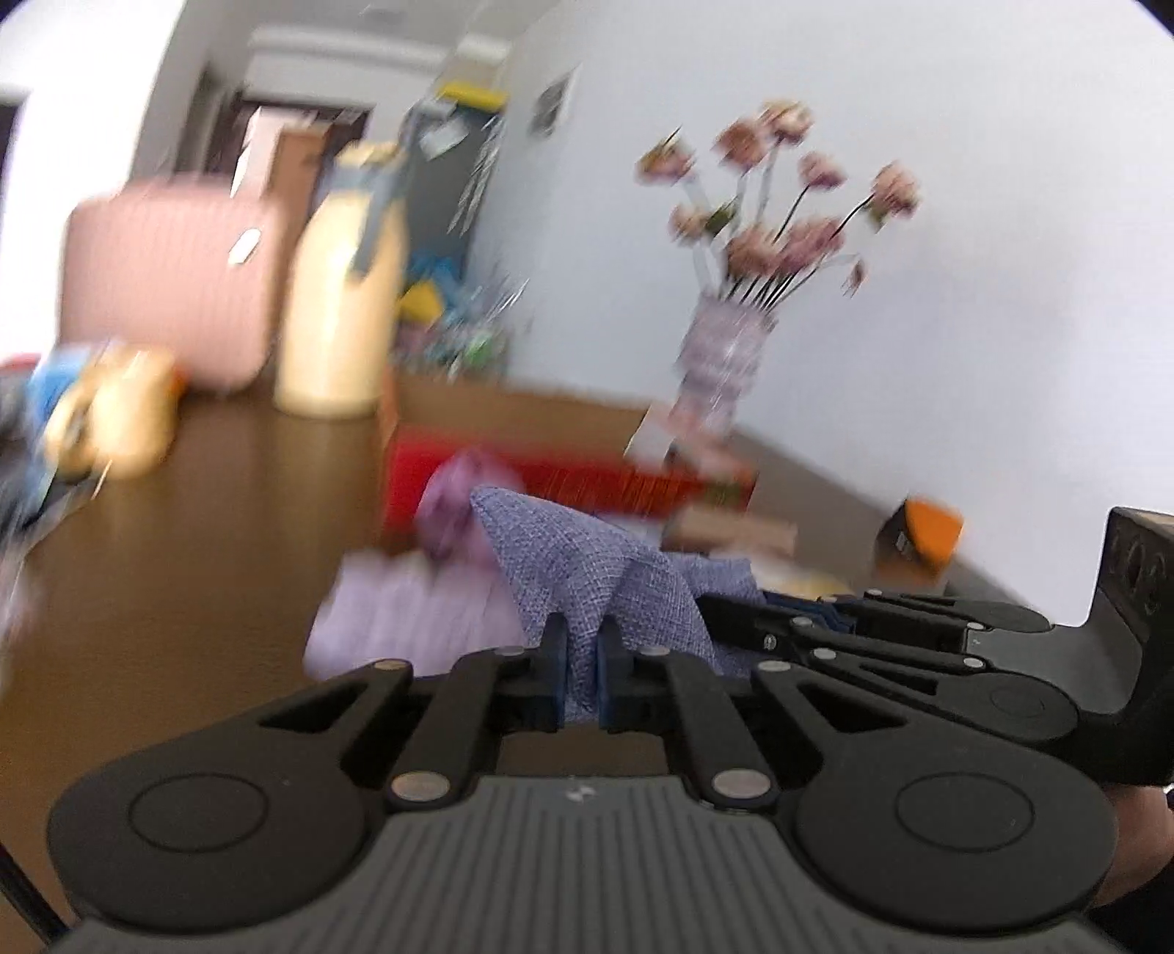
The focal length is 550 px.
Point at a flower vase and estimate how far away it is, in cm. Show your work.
Location: (719, 359)
Endpoints: (681, 349), (754, 378)
Apparent size = √((754 − 681)² + (378 − 349)²) = 79 px
Actual size ≈ 13.0 cm
Distance = focal length × actual size / apparent size = 550 × 13.0 / 79 = 90.5 cm
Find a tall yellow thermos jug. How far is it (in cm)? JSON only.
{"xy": [352, 249], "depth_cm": 51.6}
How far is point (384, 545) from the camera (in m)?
0.368
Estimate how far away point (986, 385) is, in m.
0.648
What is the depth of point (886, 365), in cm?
81.3
